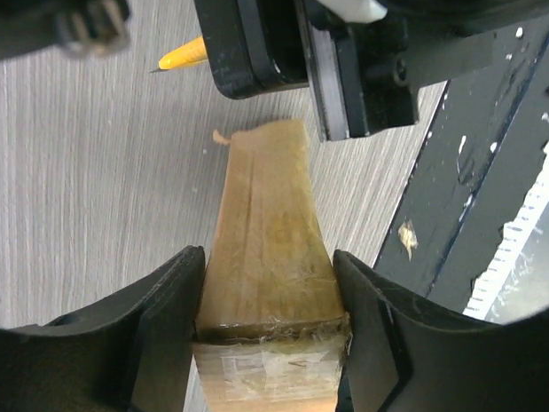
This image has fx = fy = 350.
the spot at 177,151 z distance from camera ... 286mm.
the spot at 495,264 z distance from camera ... 324mm.
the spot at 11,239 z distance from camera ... 309mm.
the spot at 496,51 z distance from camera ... 265mm.
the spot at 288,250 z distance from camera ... 135mm.
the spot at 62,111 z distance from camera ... 273mm.
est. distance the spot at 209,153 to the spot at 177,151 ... 26mm.
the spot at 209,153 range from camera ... 287mm.
